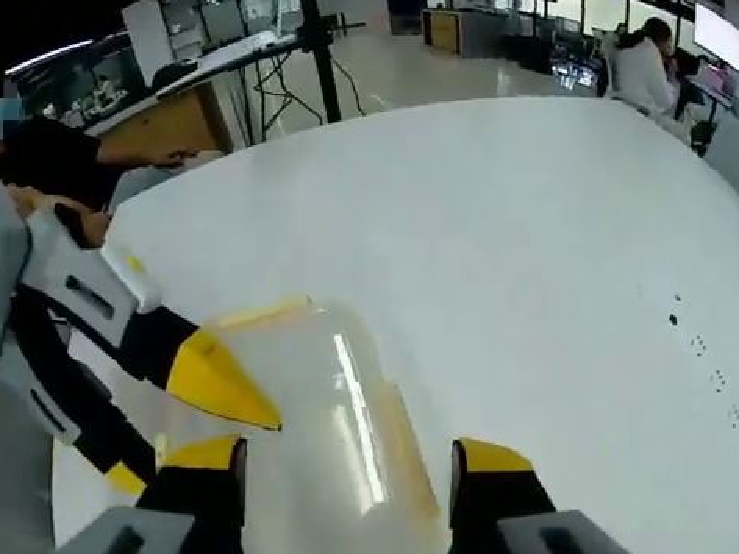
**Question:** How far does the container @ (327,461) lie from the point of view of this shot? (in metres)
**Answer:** It's about 0.173 m away.

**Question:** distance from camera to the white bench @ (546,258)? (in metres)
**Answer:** It's roughly 0.264 m from the lens.

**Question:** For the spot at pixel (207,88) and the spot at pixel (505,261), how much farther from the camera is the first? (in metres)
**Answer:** Depth difference is 1.125 m.

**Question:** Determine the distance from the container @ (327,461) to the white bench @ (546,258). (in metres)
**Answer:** Around 0.240 m.

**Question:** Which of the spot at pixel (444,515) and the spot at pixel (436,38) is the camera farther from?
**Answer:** The spot at pixel (436,38) is the more distant one.

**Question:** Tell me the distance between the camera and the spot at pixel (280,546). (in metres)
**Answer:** 0.136 m from the camera.

